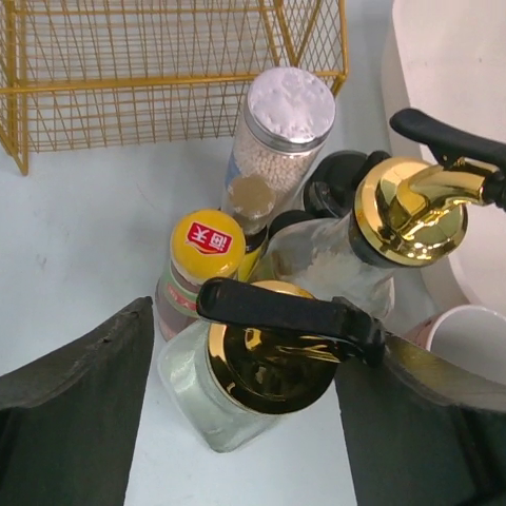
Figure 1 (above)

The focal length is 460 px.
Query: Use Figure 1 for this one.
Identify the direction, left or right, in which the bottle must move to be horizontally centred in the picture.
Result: Left
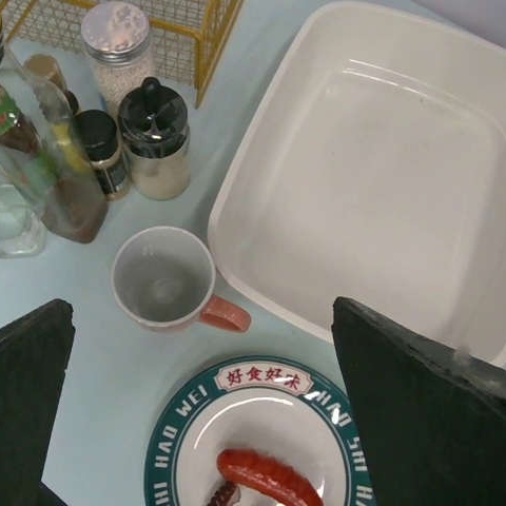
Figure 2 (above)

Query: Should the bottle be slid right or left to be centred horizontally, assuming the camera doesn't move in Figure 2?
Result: Right
